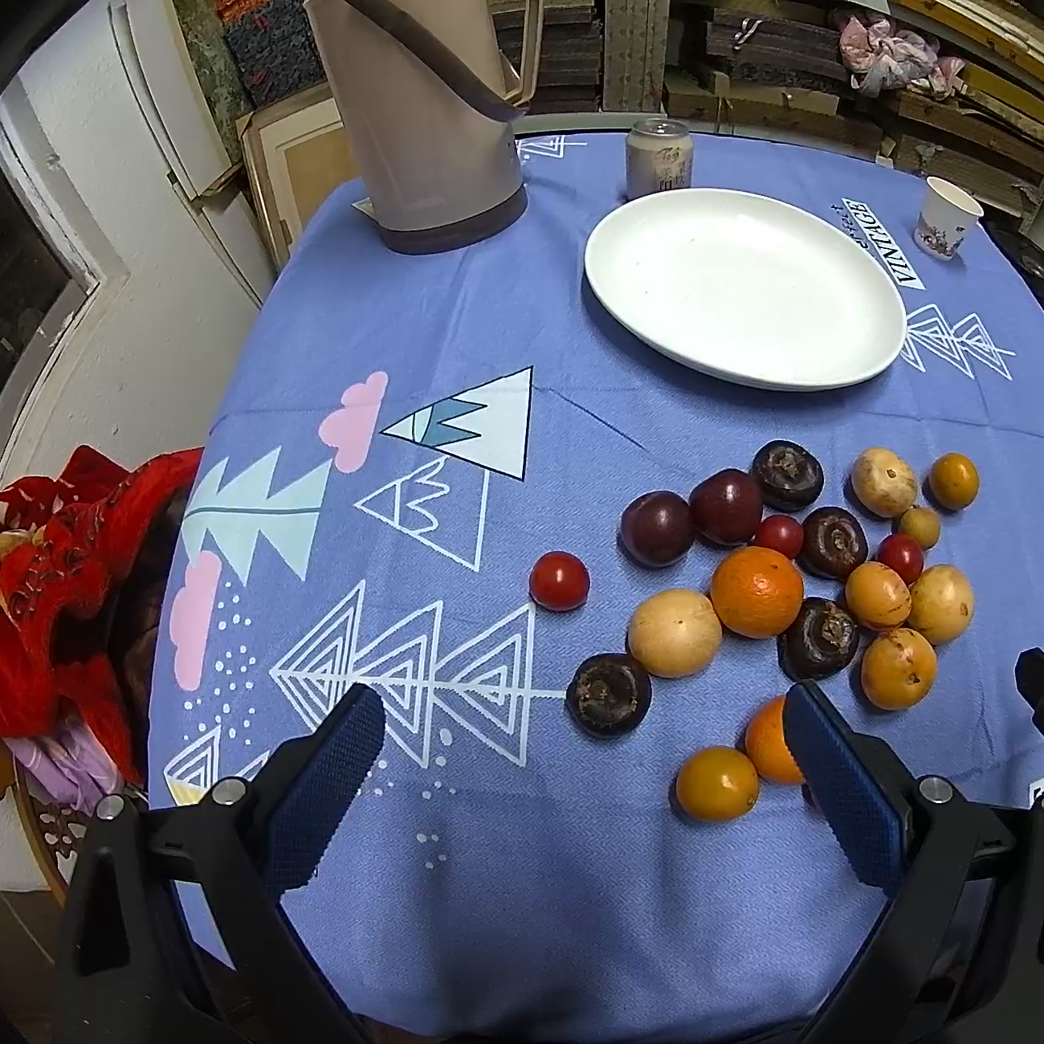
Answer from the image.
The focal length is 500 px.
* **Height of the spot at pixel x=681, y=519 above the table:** 3.0 cm.
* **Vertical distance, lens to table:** 25.5 cm.
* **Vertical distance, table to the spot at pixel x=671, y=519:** 3.1 cm.
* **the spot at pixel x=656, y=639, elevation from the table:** 2.5 cm.
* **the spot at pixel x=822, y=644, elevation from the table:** 1.8 cm.
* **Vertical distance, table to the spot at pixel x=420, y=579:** 0.0 cm.
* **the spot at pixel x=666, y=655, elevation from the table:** 2.4 cm.
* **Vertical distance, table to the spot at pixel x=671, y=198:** 3.2 cm.
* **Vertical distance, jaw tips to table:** 12.1 cm.
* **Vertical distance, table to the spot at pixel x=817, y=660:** 1.8 cm.
